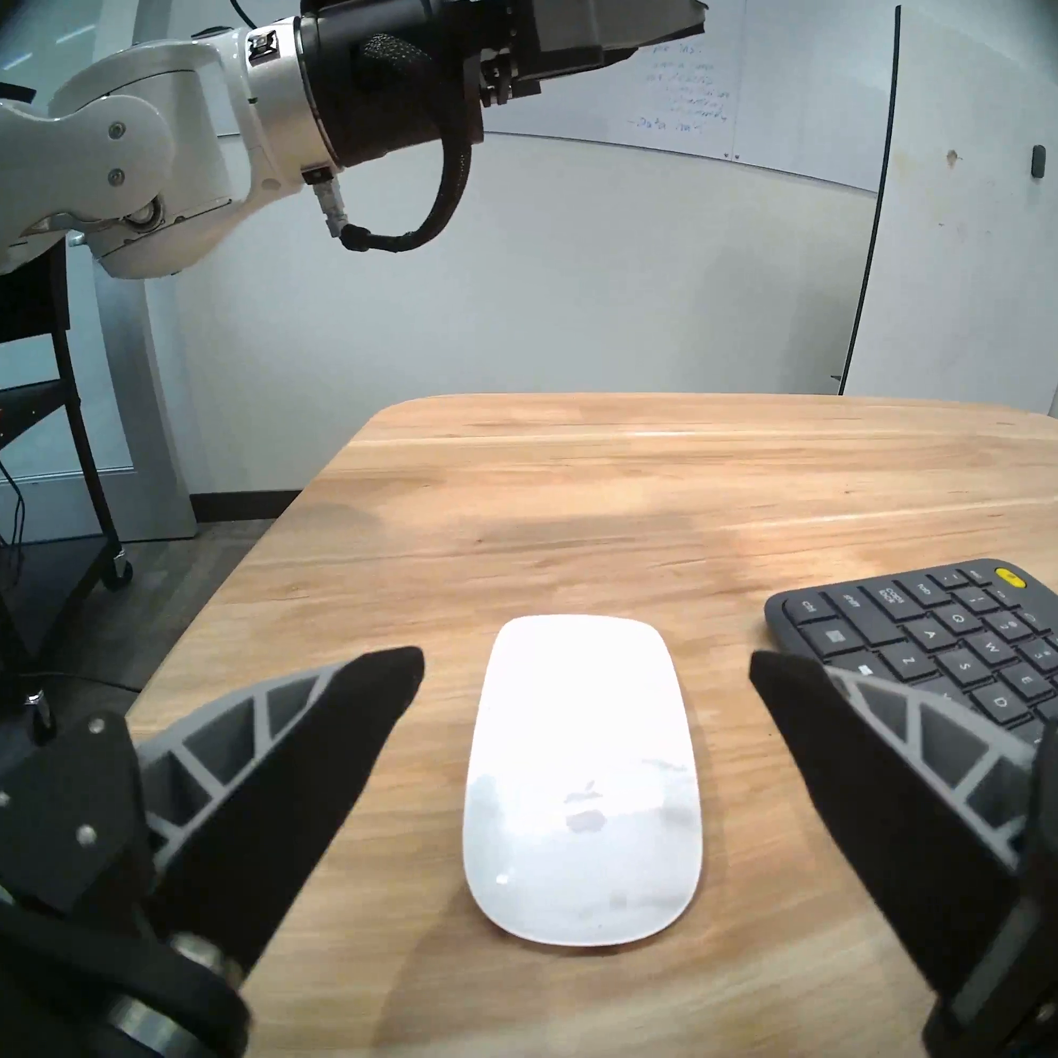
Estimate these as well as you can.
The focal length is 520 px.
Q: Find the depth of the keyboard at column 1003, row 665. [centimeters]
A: 16.3 centimeters.
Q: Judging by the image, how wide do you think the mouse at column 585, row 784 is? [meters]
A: 0.059 meters.
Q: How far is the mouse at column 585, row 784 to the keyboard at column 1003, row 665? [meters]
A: 0.154 meters.
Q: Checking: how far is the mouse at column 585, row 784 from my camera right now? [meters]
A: 0.126 meters.
